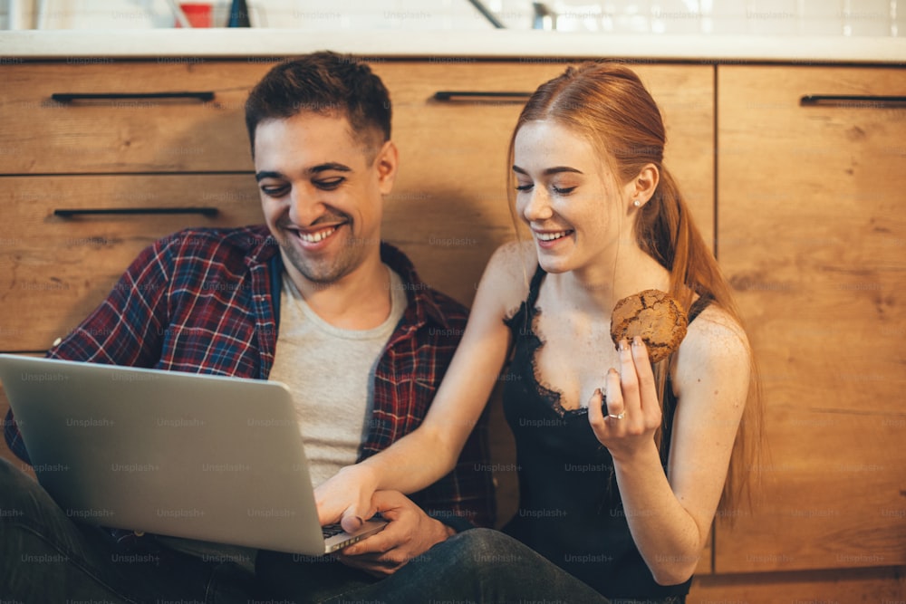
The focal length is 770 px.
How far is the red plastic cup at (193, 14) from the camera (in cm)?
164.5
